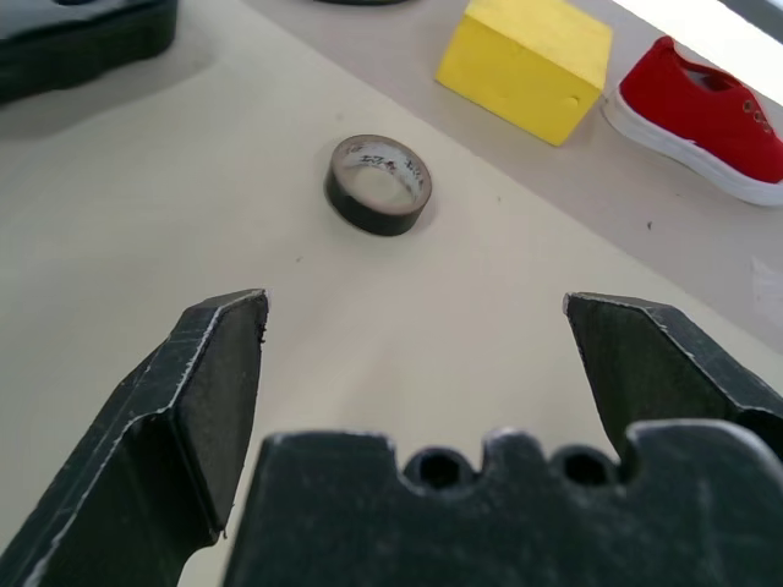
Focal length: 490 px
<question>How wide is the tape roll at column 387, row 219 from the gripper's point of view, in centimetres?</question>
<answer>Best guess: 5.1 centimetres.</answer>
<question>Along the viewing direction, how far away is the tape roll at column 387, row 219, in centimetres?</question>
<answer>Close to 23.0 centimetres.</answer>
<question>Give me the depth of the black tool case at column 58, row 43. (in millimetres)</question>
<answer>It's roughly 197 millimetres from the lens.</answer>
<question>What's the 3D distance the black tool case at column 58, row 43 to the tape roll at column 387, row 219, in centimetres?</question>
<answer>That's roughly 15.5 centimetres.</answer>
